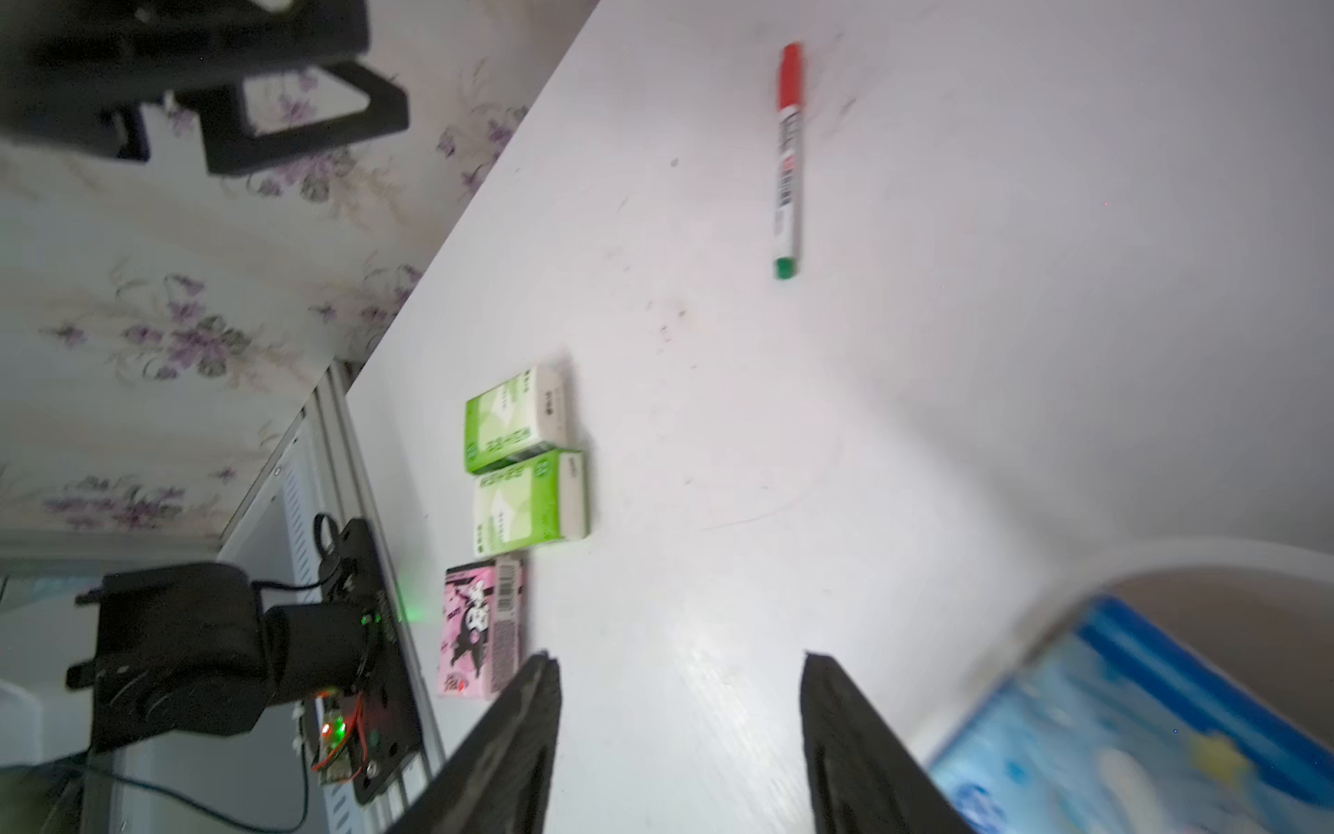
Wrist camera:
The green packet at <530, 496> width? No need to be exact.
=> I'd estimate 5 cm.
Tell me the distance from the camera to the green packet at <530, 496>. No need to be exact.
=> The depth is 28 cm.
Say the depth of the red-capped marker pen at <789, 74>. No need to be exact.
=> I'd estimate 27 cm.
